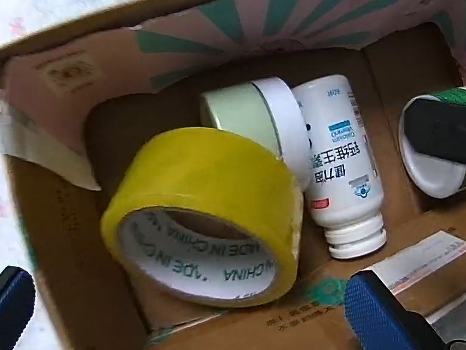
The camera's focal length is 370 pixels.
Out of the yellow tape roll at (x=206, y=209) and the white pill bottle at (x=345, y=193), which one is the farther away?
I'd go with the white pill bottle.
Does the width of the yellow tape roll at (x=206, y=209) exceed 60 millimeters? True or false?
true
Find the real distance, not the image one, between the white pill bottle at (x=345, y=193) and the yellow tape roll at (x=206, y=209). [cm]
Approximately 9.5 centimeters.
